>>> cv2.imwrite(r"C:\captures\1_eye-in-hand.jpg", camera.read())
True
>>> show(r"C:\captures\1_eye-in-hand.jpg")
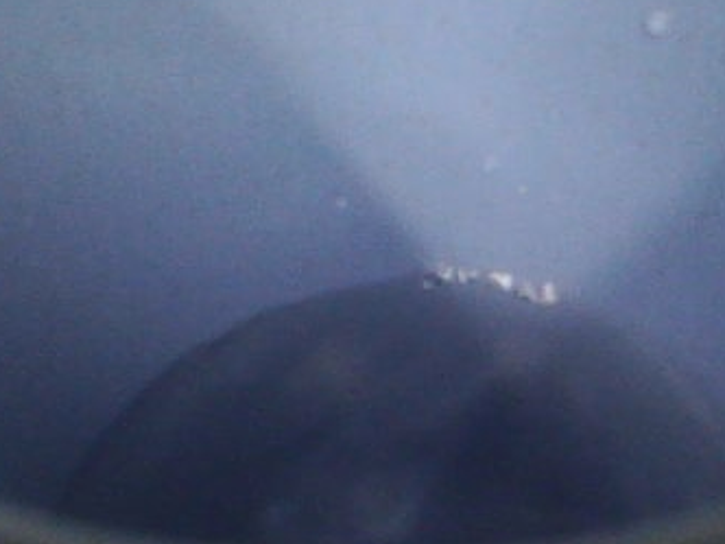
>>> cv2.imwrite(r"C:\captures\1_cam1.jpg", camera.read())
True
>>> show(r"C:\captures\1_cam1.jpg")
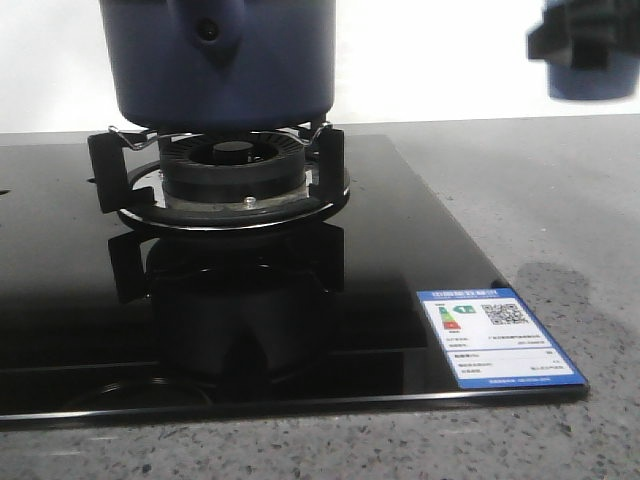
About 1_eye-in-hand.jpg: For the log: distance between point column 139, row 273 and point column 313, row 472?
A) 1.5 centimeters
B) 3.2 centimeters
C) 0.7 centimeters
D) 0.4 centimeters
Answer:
B
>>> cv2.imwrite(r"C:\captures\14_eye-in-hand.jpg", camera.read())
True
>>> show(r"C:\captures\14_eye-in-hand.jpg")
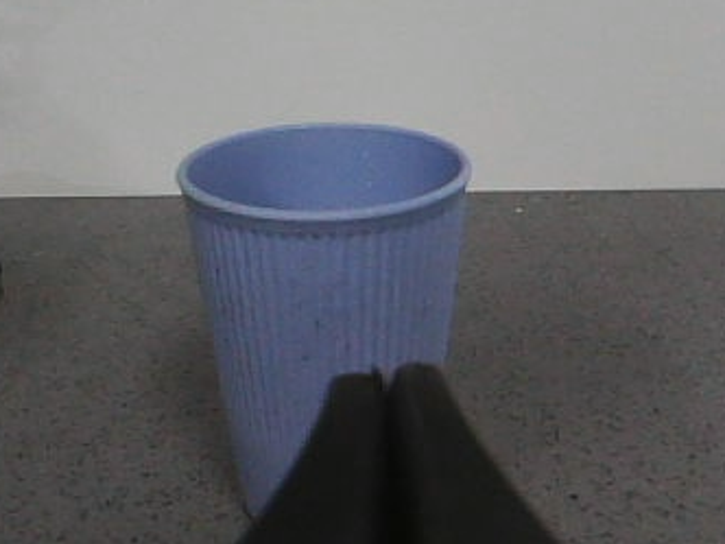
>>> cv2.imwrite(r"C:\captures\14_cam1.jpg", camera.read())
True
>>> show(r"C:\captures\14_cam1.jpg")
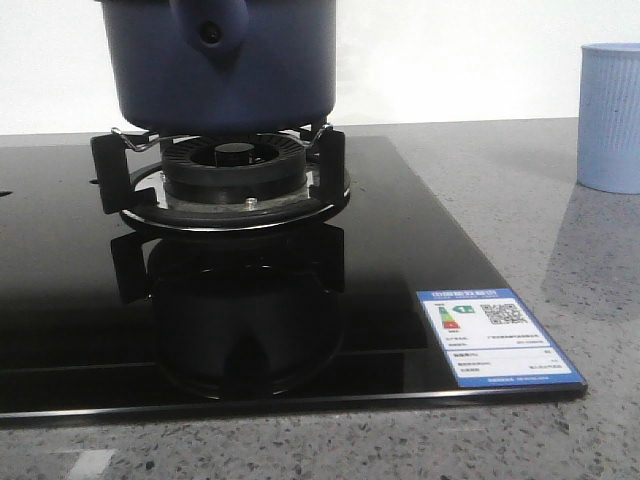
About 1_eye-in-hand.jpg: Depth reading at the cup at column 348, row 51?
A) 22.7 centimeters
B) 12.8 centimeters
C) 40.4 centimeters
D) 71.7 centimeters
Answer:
B
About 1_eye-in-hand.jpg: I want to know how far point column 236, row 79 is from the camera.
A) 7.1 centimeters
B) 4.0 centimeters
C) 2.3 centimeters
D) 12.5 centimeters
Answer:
D
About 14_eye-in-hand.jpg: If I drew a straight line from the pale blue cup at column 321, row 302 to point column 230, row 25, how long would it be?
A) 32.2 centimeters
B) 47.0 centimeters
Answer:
A
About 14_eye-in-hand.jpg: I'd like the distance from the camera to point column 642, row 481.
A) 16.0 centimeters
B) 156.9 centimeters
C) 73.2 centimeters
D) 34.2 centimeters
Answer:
D
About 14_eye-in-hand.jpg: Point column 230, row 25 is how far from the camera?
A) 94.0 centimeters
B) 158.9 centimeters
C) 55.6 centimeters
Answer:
C
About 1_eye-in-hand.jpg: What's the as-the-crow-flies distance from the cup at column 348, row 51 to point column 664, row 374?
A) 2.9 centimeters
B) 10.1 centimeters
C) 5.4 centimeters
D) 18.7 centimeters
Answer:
C
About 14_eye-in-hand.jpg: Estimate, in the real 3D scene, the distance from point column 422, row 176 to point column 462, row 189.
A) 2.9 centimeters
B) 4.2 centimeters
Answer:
B
